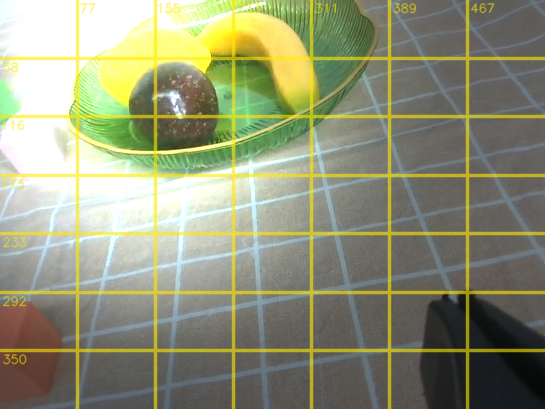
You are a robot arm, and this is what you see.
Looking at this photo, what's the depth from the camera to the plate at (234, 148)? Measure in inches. 13.1
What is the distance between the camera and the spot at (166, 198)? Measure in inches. 14.0
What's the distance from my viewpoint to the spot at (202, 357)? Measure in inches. 10.2
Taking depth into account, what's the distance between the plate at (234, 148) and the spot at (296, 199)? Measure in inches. 2.1
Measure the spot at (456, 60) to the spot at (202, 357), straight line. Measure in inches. 11.4
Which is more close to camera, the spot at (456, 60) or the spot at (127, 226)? spot at (127, 226)
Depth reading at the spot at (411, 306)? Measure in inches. 10.0
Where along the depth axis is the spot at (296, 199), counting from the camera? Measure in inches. 12.8
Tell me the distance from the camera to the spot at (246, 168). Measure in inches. 14.2
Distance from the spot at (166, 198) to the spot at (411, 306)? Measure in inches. 7.2
